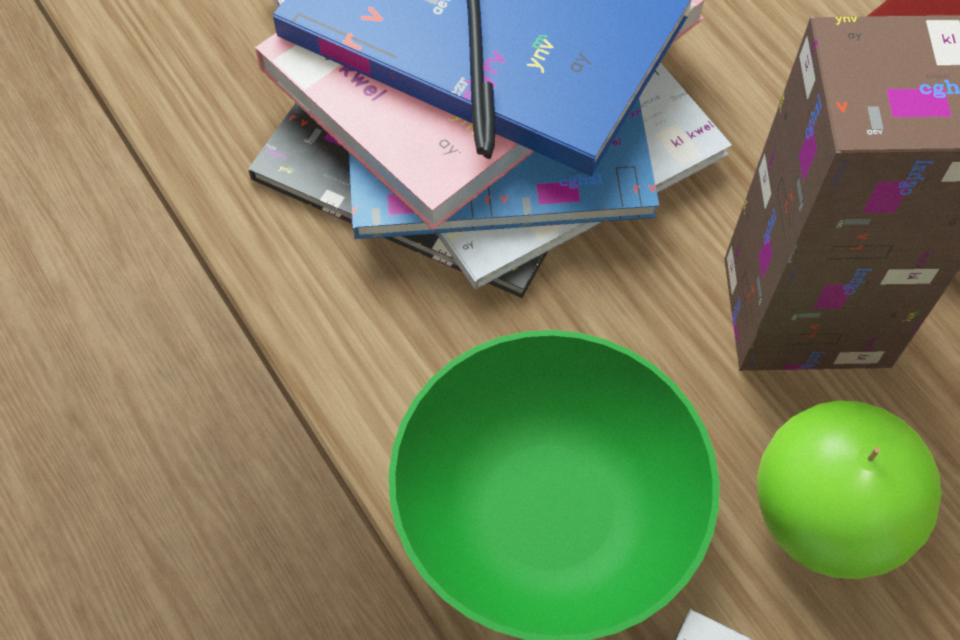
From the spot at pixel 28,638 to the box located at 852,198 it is 1287 millimetres.
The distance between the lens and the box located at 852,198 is 492 millimetres.
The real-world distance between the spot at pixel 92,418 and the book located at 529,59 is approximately 1156 millimetres.
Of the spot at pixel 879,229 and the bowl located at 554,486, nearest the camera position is the spot at pixel 879,229.
